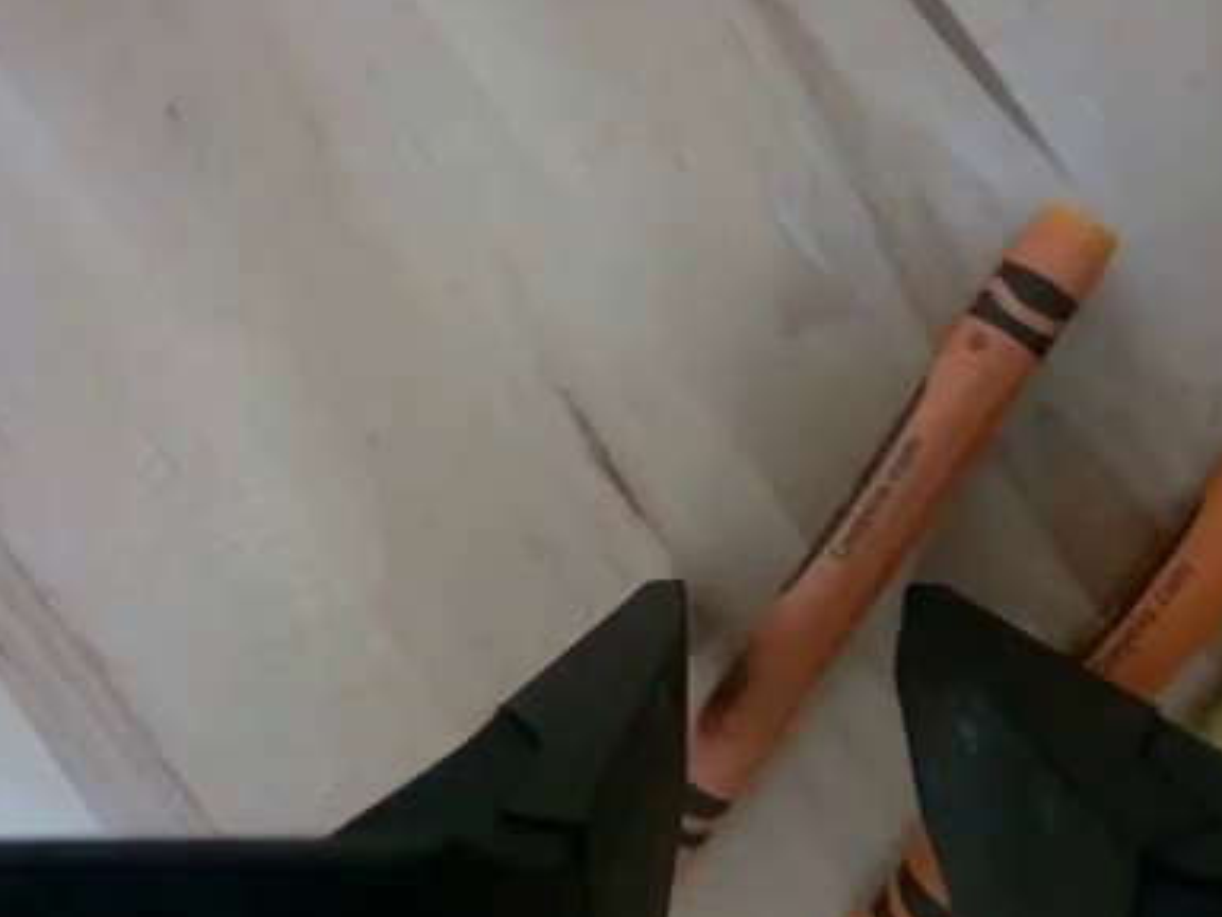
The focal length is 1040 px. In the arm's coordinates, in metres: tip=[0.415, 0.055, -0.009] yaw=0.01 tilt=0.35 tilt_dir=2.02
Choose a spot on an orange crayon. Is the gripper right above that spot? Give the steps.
Orange crayon: at (889, 533)
Going straight down, the gripper lands at: (801, 628)
Offset right in the picture ≈ 0.009 m
Offset up in the picture ≈ 0.011 m
Picture right, in the arm's axes = (cos(yaw), sin(yaw)) = (cos(0.01), sin(0.01)) = (1.000, 0.010)
Picture up, in the arm's axes = (-sin(yaw), cos(yaw)) = (-0.010, 1.000)
Move = offset right × picture right + offset up × picture up = 0.009 × (1.000, 0.010) + 0.011 × (-0.010, 1.000) = (0.009, 0.011) m
Goal = tip + move = (0.415, 0.055) + (0.009, 0.011) = (0.424, 0.066) m
Distance to move = √(0.009² + 0.011²) = 0.014 m
Lined up (within 0.02 m)? 0.014 < 0.02, so yes
